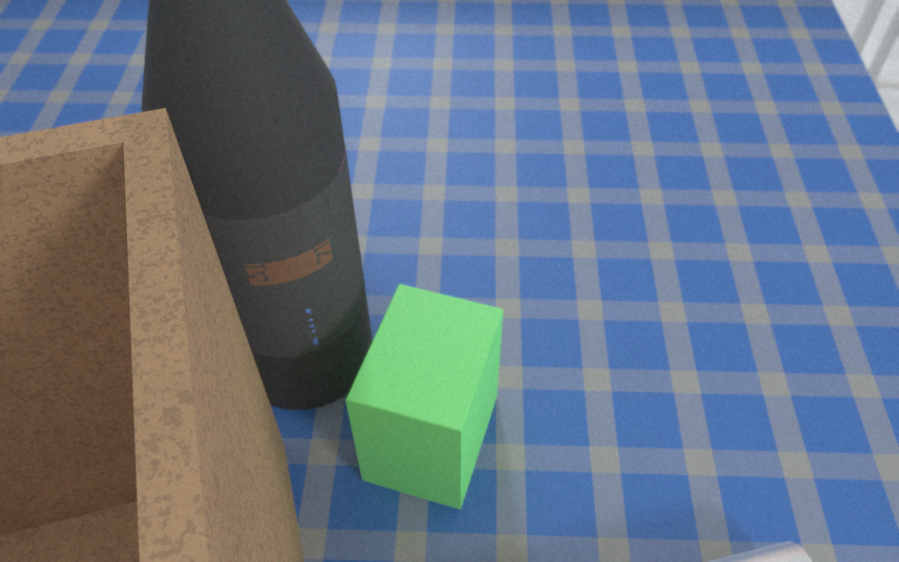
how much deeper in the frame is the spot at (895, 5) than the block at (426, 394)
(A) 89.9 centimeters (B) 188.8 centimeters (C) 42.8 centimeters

(B) 188.8 centimeters

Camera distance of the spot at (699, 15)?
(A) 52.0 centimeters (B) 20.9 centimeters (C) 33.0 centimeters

(A) 52.0 centimeters

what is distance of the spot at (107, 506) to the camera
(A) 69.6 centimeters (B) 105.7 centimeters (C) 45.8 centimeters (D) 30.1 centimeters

(D) 30.1 centimeters

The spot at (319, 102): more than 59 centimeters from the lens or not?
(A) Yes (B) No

(B) No

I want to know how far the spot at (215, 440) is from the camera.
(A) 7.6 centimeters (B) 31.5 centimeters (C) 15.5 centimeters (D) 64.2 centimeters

(C) 15.5 centimeters

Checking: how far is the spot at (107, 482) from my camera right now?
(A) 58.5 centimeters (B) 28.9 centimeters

(B) 28.9 centimeters

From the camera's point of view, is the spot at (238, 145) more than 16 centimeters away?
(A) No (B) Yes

(B) Yes

